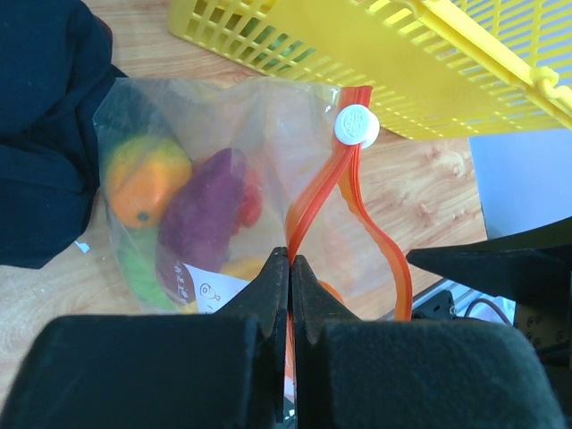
Looking at this photo, what's the depth of the point at (416, 247) (centimeters)?
54.9
How far back from the lens is the point at (424, 291) (centimeters)?
55.9
Who's farther from the camera here, the point at (534, 58) or the point at (511, 278)?
point at (534, 58)
